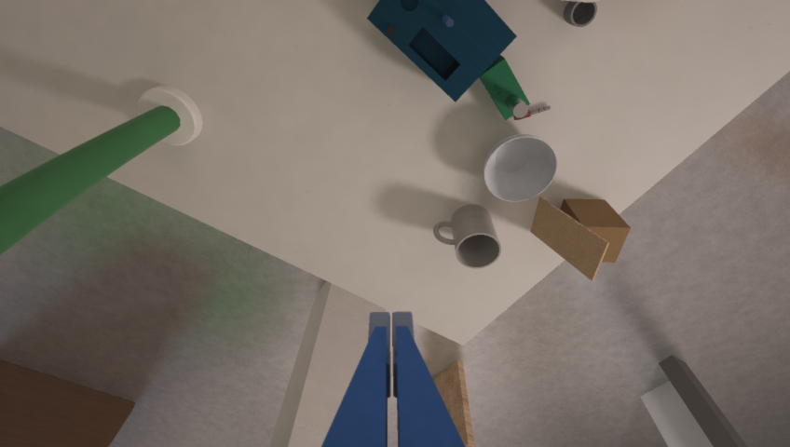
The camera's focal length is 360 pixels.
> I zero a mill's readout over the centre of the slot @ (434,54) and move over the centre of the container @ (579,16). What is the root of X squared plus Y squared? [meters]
0.19
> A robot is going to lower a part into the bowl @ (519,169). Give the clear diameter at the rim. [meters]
0.11
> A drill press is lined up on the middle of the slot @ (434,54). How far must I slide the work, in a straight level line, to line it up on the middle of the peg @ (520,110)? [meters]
0.13
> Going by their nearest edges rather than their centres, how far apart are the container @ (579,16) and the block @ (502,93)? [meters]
0.09
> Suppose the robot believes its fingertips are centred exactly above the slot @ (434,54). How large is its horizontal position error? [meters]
0.05
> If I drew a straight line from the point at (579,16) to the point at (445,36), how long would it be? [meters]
0.19
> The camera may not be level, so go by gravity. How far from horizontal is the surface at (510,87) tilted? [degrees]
0
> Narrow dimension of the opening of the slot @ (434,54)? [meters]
0.03
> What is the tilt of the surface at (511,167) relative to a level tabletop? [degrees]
1
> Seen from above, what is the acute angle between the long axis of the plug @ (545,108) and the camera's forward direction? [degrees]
69
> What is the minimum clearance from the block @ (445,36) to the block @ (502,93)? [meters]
0.01
